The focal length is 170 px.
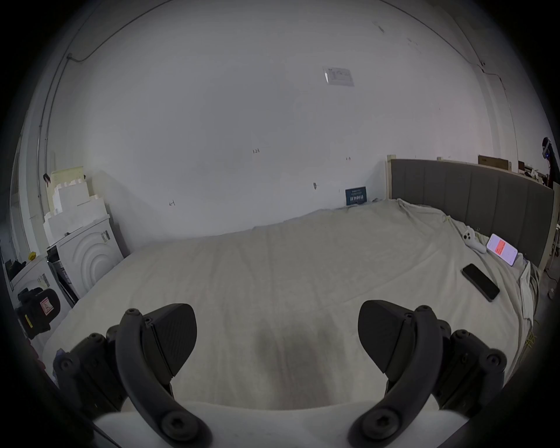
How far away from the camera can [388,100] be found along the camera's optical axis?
35.01 inches

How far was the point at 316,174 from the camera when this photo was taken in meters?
1.028

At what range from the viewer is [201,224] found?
1.032 m

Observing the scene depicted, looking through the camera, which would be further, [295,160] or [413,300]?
[295,160]

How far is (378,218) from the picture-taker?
750 millimetres

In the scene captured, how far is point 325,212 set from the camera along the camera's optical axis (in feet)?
3.316

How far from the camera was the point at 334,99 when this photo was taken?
876mm

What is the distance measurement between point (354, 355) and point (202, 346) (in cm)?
32.1

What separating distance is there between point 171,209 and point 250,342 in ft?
3.356

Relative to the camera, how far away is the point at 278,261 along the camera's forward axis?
23.27 inches

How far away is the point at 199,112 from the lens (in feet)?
2.652

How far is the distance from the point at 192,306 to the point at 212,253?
1.194ft

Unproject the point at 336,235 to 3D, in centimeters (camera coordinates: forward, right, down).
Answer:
(68.7, 24.0, 4.7)

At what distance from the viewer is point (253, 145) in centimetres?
92.8

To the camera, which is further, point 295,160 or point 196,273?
point 295,160

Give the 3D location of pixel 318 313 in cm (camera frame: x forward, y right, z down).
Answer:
(34.4, 9.0, 20.7)

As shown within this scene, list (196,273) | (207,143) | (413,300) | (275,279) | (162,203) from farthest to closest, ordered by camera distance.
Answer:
(162,203)
(207,143)
(196,273)
(275,279)
(413,300)

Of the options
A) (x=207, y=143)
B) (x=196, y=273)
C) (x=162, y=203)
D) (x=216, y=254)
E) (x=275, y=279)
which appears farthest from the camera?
(x=162, y=203)

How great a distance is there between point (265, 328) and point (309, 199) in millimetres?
877

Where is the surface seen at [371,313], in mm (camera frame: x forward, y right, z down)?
(80, 54, 53)

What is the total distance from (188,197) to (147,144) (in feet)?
1.661

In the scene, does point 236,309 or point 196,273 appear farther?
point 196,273

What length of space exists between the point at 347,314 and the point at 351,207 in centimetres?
80.6
